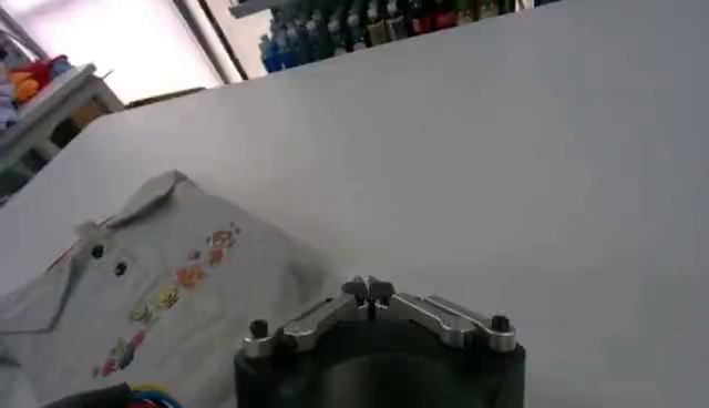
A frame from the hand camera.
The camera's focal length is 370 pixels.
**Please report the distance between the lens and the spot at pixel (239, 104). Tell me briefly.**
About 54.5 cm.

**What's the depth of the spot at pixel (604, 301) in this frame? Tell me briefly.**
Estimated at 21.1 cm.

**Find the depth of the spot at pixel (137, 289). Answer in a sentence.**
It's 31.1 cm away.

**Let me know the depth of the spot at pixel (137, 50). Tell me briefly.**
224.8 cm, roughly.

